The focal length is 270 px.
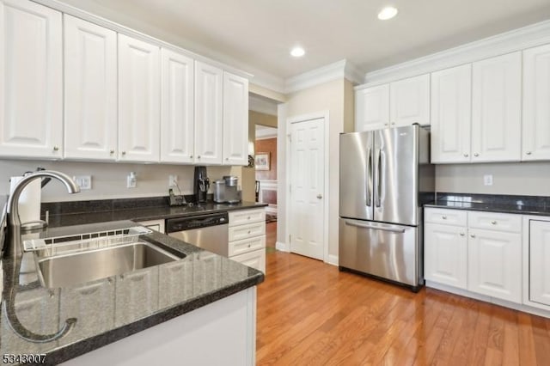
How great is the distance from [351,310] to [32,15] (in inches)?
131

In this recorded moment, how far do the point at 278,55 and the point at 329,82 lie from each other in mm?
840

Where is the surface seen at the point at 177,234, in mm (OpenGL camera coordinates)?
(-808, -424, -2240)

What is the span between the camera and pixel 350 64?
3.55 meters

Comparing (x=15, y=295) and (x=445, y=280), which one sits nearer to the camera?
(x=15, y=295)

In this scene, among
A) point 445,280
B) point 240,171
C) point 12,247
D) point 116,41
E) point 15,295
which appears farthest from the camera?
point 240,171

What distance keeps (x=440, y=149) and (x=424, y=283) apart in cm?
151

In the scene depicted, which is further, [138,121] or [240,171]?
[240,171]

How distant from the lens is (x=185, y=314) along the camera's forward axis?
2.43 feet

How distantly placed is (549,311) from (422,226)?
3.82ft

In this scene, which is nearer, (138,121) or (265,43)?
(138,121)

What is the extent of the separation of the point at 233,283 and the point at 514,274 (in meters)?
2.86

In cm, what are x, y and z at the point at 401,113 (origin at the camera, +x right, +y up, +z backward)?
(157, 86, -334)

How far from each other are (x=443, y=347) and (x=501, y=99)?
7.86 ft

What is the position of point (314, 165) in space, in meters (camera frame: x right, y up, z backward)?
(0.57, 0.26, -3.94)

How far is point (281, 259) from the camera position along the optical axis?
3918 millimetres

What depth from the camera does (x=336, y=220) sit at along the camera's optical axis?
3684 mm

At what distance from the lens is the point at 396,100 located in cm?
338

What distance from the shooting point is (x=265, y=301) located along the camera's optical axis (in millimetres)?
2654

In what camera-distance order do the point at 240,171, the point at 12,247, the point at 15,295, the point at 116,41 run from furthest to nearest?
the point at 240,171
the point at 116,41
the point at 12,247
the point at 15,295

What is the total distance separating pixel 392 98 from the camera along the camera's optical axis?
3.42 m

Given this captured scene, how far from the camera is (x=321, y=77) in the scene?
3807 mm

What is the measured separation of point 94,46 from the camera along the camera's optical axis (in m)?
2.09
